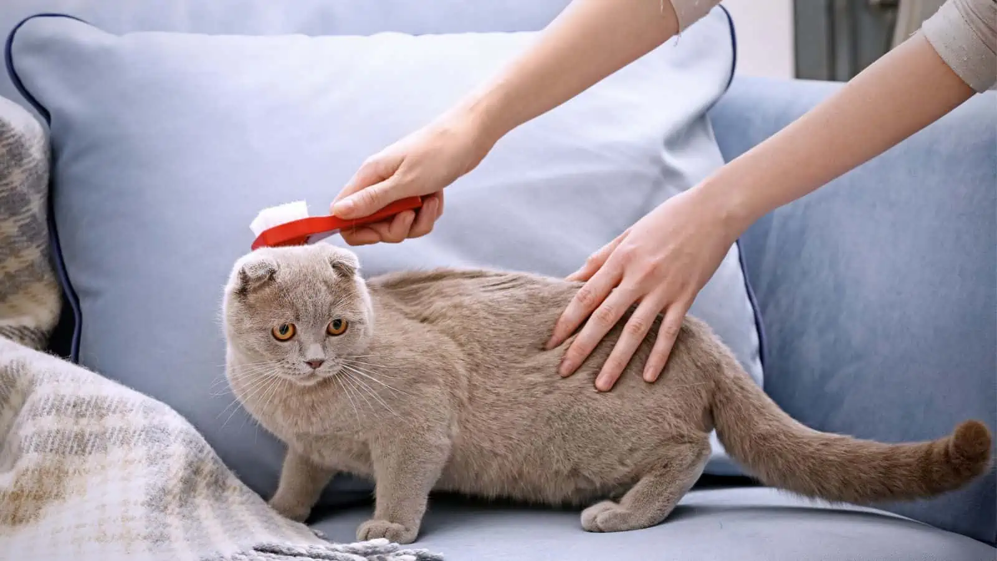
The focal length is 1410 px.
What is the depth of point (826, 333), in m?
1.29
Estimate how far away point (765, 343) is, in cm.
133.3
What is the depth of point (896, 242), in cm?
124.8
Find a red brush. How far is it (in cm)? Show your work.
Position in the image: (313, 227)
Opposite edges: (253, 232), (421, 205)
Apparent span = √((421 − 253)² + (232 − 205)²) = 170 px
True span ≈ 14.0 cm
Distance = focal length × true span ÷ apparent span = 1410 × 14.0 ÷ 170 = 116.1 cm
